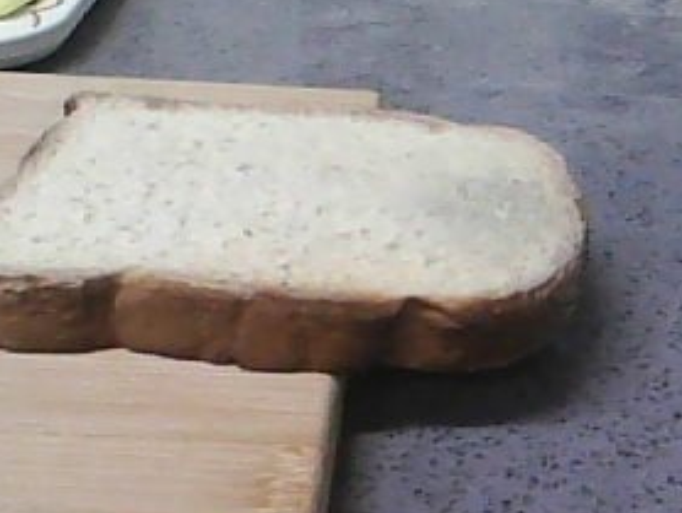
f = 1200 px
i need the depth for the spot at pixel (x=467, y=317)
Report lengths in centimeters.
24
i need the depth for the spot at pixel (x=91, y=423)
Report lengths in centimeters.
23
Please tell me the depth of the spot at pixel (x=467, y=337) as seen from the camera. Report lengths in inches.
10
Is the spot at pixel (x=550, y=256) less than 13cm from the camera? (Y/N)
N
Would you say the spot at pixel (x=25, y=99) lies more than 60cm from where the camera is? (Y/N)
N
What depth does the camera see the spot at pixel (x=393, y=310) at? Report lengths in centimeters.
24
